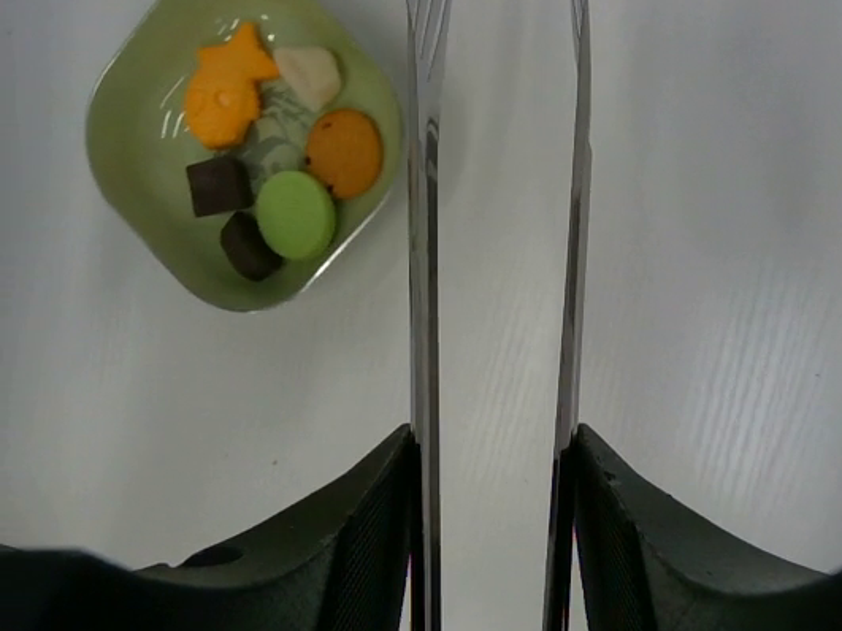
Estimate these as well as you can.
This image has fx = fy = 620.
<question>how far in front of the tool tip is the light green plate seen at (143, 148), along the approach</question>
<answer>Estimated 20.4 cm.</answer>
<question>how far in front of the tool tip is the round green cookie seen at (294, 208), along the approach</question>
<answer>Estimated 17.0 cm.</answer>
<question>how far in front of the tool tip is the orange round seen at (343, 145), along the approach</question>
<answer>Estimated 19.1 cm.</answer>
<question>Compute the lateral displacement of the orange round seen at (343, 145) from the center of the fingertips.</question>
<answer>Something like 7.6 cm to the left.</answer>
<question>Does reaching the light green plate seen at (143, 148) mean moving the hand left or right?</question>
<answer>Pretty sure it's left.</answer>
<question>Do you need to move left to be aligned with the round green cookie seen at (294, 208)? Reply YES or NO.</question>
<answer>YES</answer>
